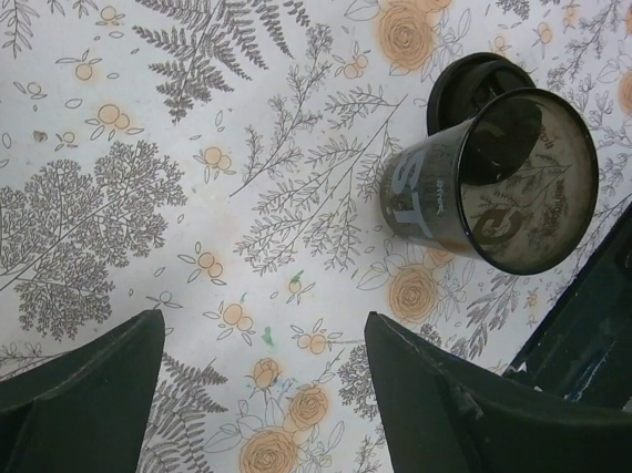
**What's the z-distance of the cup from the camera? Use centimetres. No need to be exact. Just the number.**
26

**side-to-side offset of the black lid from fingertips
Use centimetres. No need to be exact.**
14 right

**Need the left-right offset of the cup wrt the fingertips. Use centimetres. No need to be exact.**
14 right

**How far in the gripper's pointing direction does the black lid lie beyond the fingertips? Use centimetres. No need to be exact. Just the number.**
19

